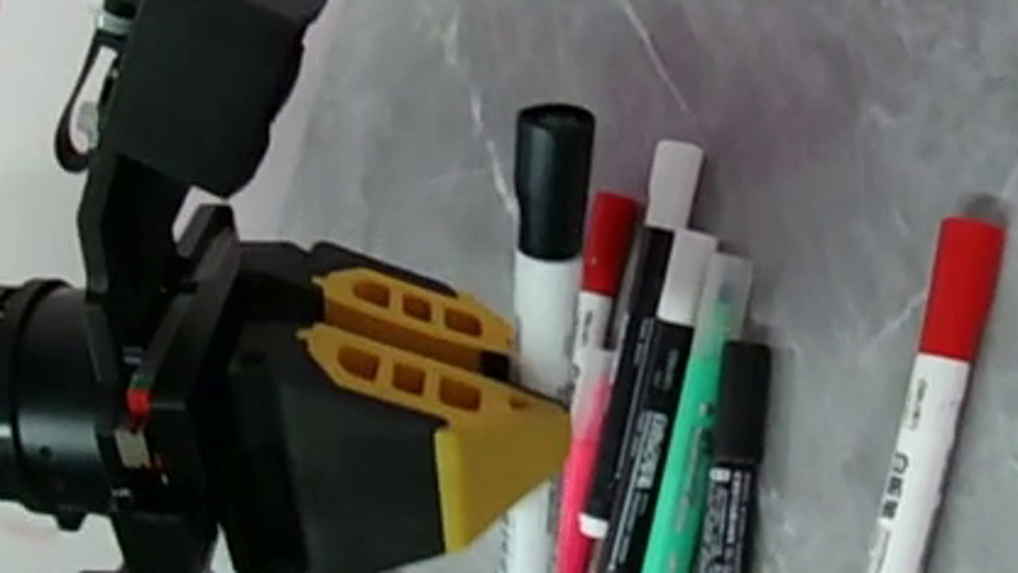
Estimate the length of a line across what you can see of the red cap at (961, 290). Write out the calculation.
Actual size ≈ 3.8 cm
Endpoints: (949, 359), (975, 219)
Size in pixels = sqrt((975 - 949)^2 + (359 - 219)^2) = 142 px
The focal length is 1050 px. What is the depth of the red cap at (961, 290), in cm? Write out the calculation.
Distance from the camera = focal length * actual size / size in pixels = 1050 * 3.8 / 142 = 28.1 cm
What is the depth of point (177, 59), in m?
0.181
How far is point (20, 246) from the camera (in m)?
0.621
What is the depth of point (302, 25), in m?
0.185
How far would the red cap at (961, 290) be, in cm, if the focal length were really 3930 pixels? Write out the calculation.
Distance from the camera = focal length * actual size / size in pixels = 3930 * 3.8 / 142 = 105.2 cm
